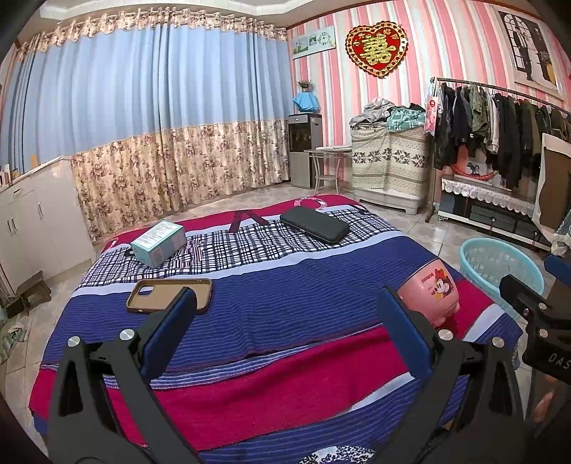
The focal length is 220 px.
| point (367, 224) depth estimate | 19.0 inches |
| black case (x, y) | (314, 225) |
| point (316, 329) to point (213, 100) straight line | 104.7 inches |
